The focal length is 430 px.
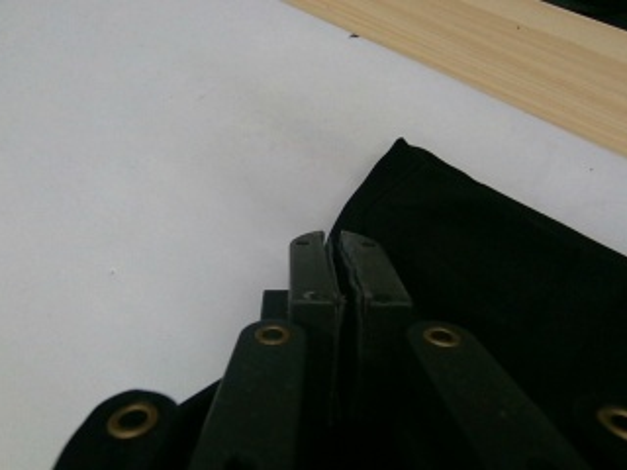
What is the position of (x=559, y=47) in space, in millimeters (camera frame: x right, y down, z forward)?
(110, -84, 197)

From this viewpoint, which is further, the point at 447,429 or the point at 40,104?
the point at 40,104

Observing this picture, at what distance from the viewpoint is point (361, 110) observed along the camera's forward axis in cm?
15.2

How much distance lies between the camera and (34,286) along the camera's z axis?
12.1 cm

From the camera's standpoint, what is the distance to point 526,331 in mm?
94

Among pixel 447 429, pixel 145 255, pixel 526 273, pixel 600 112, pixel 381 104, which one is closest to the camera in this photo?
pixel 447 429

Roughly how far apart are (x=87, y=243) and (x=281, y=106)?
3.17 inches

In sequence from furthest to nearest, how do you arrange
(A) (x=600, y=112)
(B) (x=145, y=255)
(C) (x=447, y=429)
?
1. (A) (x=600, y=112)
2. (B) (x=145, y=255)
3. (C) (x=447, y=429)

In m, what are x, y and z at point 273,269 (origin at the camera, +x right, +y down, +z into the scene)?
(-0.012, 0.010, 0.122)

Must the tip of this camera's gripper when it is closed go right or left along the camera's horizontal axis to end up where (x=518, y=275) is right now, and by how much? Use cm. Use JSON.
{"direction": "right", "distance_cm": 4.4}

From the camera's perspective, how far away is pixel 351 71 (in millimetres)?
161

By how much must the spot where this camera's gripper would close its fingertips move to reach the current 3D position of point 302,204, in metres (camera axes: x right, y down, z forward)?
(-0.006, -0.016, 0.021)

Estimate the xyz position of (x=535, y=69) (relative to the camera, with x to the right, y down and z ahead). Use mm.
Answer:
(97, -72, 191)

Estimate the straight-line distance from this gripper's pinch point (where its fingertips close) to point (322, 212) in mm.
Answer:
19

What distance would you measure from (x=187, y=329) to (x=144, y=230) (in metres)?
0.036

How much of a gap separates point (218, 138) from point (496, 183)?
0.298ft

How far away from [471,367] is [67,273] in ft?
0.373

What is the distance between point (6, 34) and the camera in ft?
0.581

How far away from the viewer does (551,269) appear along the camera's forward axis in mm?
99

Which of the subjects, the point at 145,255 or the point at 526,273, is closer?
the point at 526,273

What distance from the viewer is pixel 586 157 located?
14.0 centimetres

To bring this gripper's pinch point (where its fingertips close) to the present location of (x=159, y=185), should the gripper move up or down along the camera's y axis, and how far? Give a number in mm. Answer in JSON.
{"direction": "up", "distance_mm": 23}

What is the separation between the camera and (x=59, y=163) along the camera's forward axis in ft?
0.469

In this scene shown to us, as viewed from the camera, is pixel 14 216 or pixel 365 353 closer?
pixel 365 353

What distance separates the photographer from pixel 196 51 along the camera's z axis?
16.9cm

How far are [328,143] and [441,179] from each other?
42 mm

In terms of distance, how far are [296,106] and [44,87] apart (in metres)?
0.101
